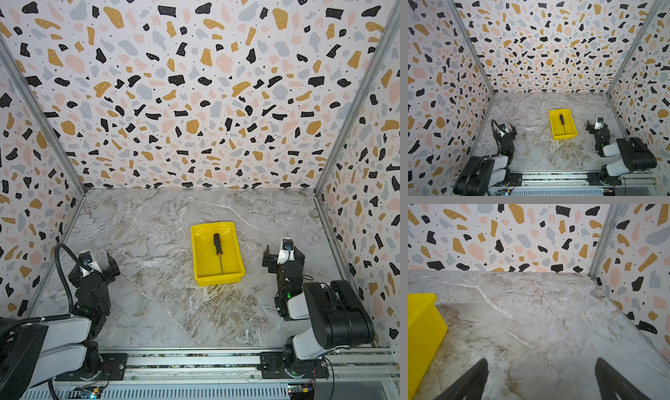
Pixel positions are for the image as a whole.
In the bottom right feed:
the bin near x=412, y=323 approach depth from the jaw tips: 5.6 centimetres
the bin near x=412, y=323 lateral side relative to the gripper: left
